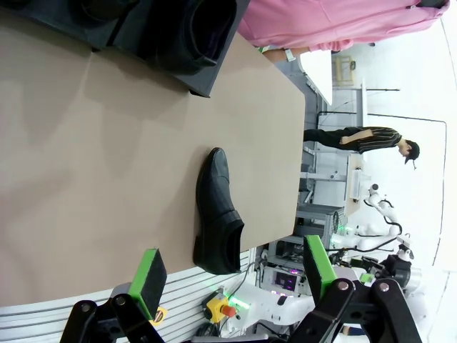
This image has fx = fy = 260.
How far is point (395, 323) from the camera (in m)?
0.068
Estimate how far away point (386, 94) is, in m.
3.562
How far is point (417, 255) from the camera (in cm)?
311.3
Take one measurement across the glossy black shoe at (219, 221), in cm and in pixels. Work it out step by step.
Actual size ≈ 26.6 cm
Edges: (217, 274), (222, 150)
Size in pixels = √((222 − 217)² + (274 − 150)²) = 124 px
